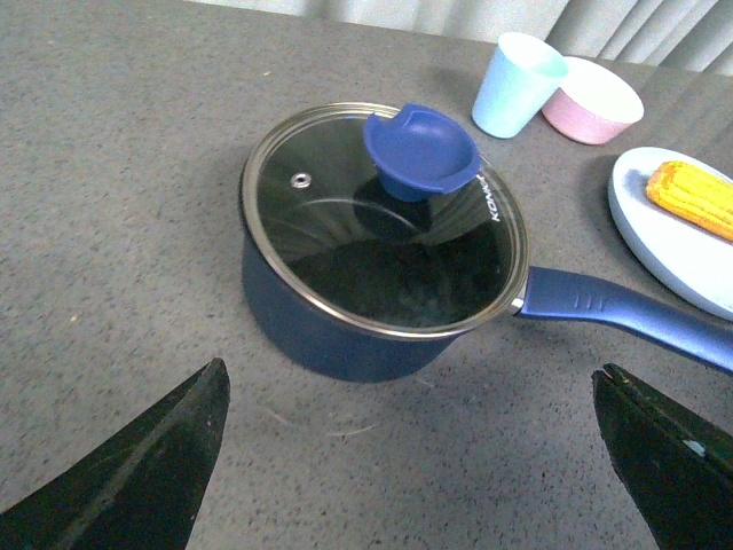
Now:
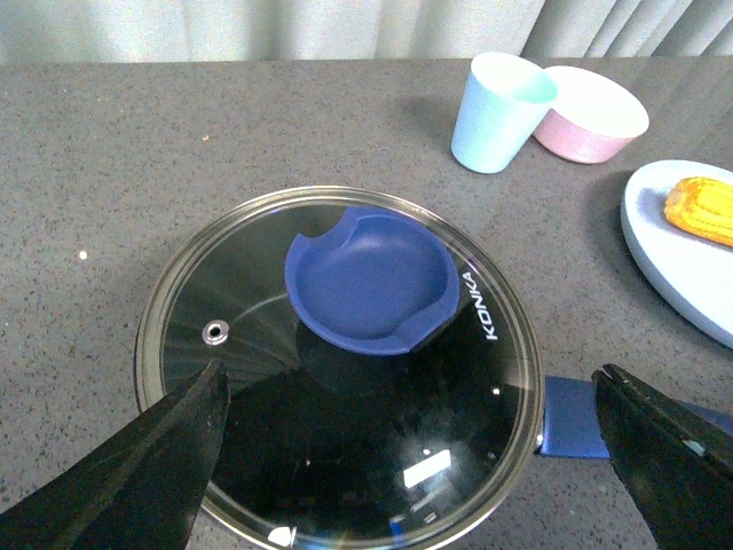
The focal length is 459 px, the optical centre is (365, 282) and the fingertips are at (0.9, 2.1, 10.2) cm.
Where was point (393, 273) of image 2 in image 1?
[435, 150]
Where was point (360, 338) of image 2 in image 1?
[412, 182]
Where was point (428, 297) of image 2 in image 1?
[458, 168]
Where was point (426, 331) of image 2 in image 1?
[456, 186]
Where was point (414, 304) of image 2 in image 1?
[448, 171]
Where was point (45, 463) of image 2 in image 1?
[140, 287]
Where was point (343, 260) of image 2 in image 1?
[402, 134]
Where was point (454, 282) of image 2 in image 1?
[475, 161]
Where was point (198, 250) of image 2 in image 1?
[289, 128]
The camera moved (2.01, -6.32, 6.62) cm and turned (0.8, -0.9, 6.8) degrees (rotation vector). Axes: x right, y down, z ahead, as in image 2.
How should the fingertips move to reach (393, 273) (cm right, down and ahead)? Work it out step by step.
Same point in image 1: (435, 150)
Lens distortion: small
Without the rotation = (435, 150) rotated by (-0.8, 0.9, -6.8) degrees = (426, 149)
Shift in y = 149 - 273 = -124 px
Pixels from centre = 149 - 282 = -133 px
Depth = (focal length * move down - pixels from centre * move ahead) / shift = (459 * (-6.32) - (-133) * 6.62) / (-124) = (-2900.88 - (-880.46)) / (-124) = -2020.42 / (-124) = 16.3 cm
Right of the camera = (x - centre x) * depth / focal length = (393 - 365) * 16.3 / 459 = 1.0 cm
Down from the camera = (y - centre y) * depth / focal length = (273 - 282) * 16.3 / 459 = -0.3 cm
Offset = (right, down, depth) - fingertips = (1.0, -0.3, 16.3) - (0.9, 2.1, 10.2) = (0.1, -2.4, 6.1) cm
Would closing now pinch that exact spot? no
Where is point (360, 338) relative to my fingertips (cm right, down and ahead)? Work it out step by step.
Same point in image 1: (412, 182)
Lens distortion: small
Without the rotation = (412, 182) rotated by (-0.8, 0.9, -6.8) degrees = (407, 183)
Shift in y = 183 - 338 = -155 px
Pixels from centre = 183 - 282 = -99 px
Depth = (focal length * move down - pixels from centre * move ahead) / shift = (459 * (-6.32) - (-99) * 6.62) / (-155) = (-2900.88 - (-655.38)) / (-155) = -2245.5 / (-155) = 14.5 cm
Right of the camera = (x - centre x) * depth / focal length = (360 - 365) * 14.5 / 459 = -0.2 cm
Down from the camera = (y - centre y) * depth / focal length = (338 - 282) * 14.5 / 459 = 1.8 cm
Offset = (right, down, depth) - fingertips = (-0.2, 1.8, 14.5) - (0.9, 2.1, 10.2) = (-1.1, -0.3, 4.3) cm
Would closing now pinch that exact spot? no
